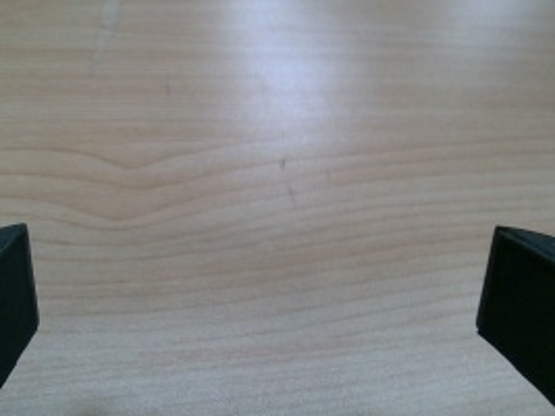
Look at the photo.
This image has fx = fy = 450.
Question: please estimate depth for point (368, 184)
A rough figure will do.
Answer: roughly 17 centimetres

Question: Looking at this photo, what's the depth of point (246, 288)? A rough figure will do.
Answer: roughly 14 centimetres

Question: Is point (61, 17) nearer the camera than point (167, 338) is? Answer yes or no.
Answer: no

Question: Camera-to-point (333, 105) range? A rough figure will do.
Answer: roughly 20 centimetres

